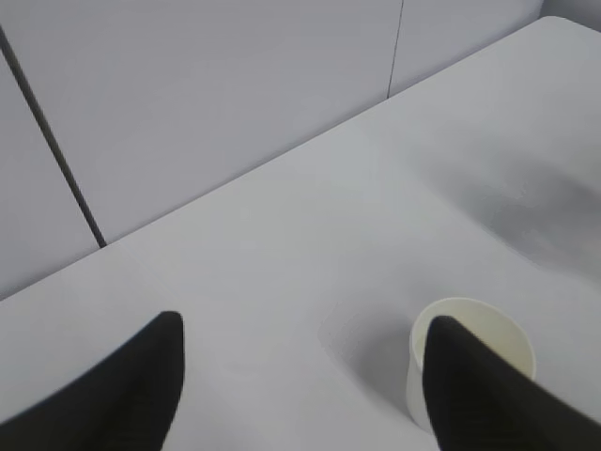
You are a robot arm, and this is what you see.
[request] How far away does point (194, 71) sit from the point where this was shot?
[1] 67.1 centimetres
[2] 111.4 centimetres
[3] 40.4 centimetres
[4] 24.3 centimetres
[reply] [3] 40.4 centimetres
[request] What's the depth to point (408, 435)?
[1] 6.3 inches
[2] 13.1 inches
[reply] [2] 13.1 inches
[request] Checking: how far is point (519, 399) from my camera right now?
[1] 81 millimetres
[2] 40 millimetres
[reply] [1] 81 millimetres
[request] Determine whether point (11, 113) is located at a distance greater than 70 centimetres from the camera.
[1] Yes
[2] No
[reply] [2] No
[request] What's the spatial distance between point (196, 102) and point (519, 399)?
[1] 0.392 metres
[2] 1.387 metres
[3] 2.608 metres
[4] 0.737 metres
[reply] [1] 0.392 metres
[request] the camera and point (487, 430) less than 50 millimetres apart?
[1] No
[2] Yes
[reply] [1] No
